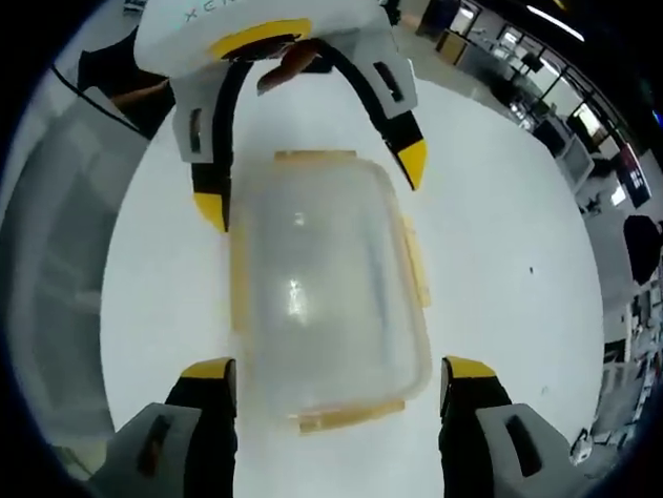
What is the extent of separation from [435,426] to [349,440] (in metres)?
0.091

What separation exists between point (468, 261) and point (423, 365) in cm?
13.2

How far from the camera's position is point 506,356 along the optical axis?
7.43 inches

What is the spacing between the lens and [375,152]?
26.3cm

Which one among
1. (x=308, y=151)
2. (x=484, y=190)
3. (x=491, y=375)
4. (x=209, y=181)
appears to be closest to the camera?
(x=491, y=375)

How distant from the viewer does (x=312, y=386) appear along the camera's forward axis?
0.156 metres

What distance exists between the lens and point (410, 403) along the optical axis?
16.2 cm

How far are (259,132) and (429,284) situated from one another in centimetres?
27.3

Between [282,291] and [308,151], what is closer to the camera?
[282,291]

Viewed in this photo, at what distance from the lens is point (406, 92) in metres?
0.087

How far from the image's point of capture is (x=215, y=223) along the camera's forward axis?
14.2 centimetres

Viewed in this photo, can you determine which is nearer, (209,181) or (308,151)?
(209,181)

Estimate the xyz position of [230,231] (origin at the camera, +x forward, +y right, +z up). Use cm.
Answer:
(19.5, -9.5, 1.7)

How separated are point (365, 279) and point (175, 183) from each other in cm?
24.1

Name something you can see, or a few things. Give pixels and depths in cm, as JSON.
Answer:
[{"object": "container", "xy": [317, 290], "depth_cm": 18.5}]

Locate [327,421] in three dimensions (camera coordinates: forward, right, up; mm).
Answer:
(148, -5, -148)

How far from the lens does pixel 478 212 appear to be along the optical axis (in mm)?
259

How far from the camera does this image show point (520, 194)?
0.307 meters
